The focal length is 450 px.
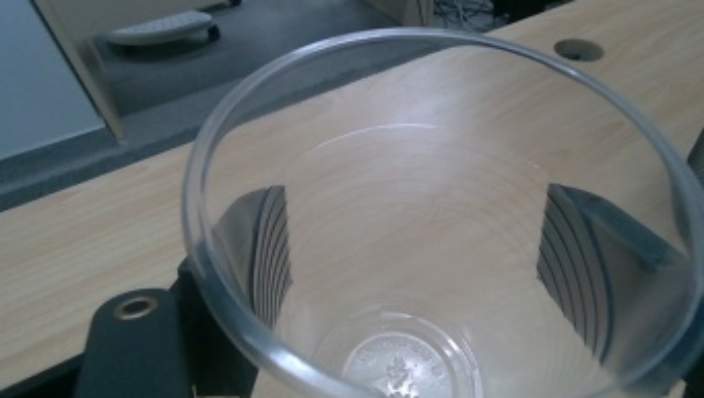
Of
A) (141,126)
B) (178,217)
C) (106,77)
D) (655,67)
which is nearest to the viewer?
(178,217)

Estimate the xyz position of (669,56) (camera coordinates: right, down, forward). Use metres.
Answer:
(0.319, -0.143, 0.431)

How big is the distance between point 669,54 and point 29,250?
584 millimetres

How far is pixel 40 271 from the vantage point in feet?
0.997

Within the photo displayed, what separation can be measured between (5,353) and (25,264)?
6.6cm

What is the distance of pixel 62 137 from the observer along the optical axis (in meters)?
1.332

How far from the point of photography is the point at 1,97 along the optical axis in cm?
119.7

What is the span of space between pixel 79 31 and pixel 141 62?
21.27 inches

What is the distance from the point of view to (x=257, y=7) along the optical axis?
2036 mm

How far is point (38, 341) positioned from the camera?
10.55 inches

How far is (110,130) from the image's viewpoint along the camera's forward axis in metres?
1.367

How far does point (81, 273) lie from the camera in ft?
0.982

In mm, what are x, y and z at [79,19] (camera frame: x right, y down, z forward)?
(-718, -474, 1196)

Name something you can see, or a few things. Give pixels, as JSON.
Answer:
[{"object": "clear plastic cup", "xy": [449, 244]}]

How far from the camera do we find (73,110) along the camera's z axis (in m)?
1.296

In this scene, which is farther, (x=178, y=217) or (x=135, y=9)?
(x=135, y=9)

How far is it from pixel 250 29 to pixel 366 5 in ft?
1.720

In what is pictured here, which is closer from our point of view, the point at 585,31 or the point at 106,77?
the point at 585,31
